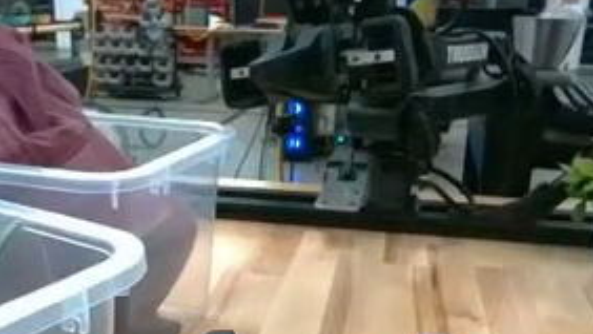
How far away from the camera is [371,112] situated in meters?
0.686

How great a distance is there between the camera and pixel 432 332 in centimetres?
53.6

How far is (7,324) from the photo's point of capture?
0.230 m

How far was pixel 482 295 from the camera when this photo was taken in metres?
0.604

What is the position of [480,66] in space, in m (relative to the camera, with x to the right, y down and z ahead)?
(0.198, -0.107, 0.760)

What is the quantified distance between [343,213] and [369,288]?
16.9cm

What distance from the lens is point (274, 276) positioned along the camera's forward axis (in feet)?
2.055

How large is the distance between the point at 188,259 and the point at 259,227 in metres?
0.242

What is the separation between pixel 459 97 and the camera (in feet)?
2.350

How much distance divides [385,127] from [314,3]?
6.35 inches

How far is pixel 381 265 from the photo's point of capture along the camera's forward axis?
659 mm

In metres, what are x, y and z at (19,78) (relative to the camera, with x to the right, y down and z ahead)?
(-0.194, -0.061, 0.477)

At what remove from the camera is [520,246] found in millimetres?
718

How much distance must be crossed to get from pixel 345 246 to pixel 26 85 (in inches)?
14.12

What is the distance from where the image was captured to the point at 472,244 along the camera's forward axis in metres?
0.721

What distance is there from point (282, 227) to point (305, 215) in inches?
1.47

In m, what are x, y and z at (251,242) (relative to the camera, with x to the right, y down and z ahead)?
(-0.048, 0.080, 0.706)
